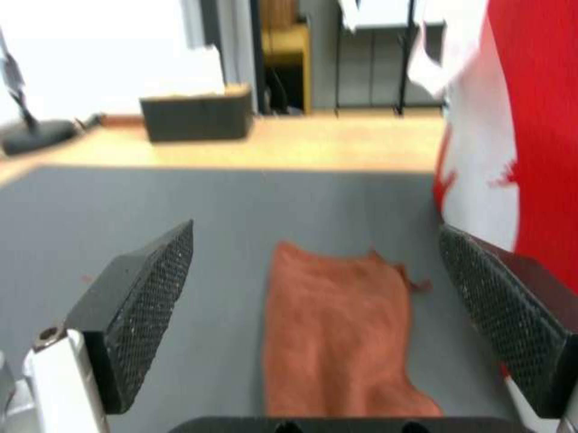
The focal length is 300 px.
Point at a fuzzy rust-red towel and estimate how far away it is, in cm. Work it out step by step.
Location: (338, 320)
Endpoints: (265, 329), (409, 329)
Span in the image = 409 - 265 = 144 px
Real span ≈ 11.5 cm
Distance = focal length * real span / span in the image = 300 * 11.5 / 144 = 24.0 cm
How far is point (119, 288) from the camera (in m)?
0.077
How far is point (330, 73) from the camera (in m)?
2.530
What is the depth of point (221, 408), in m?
0.227
